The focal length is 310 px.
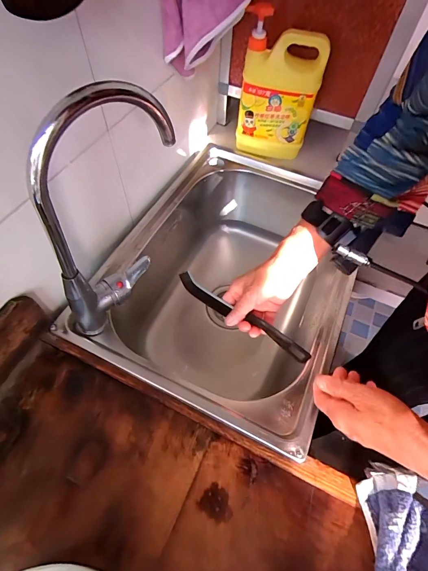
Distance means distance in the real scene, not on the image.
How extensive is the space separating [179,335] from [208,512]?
13.40 inches

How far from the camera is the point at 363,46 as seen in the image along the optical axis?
557 mm

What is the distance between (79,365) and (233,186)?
0.505 metres

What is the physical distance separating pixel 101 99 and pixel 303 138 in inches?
20.47

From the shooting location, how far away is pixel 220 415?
0.396 meters

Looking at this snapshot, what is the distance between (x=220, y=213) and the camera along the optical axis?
77.4 cm

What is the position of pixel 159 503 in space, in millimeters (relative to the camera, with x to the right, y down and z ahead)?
(-61, 241, 344)

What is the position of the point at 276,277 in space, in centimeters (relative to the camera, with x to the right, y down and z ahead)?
(8.2, -1.1, 40.7)

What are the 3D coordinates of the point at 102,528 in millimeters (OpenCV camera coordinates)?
(-120, 261, 335)

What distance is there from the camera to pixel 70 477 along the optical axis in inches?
13.93

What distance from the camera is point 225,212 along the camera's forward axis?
0.774m

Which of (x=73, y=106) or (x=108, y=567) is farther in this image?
(x=108, y=567)

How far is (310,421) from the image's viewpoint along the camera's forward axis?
39.2cm

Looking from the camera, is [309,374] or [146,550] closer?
[146,550]

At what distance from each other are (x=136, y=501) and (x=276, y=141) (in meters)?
0.674

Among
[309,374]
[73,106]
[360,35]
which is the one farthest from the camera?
[360,35]

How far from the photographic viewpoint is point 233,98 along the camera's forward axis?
0.719m

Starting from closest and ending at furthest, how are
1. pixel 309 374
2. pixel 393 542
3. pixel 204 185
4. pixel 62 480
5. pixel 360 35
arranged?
pixel 393 542
pixel 62 480
pixel 309 374
pixel 360 35
pixel 204 185

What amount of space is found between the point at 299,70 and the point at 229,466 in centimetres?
64.7

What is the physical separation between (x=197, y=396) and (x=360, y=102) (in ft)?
2.054

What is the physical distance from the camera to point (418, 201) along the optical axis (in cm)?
35.2

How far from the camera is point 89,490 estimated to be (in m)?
0.350
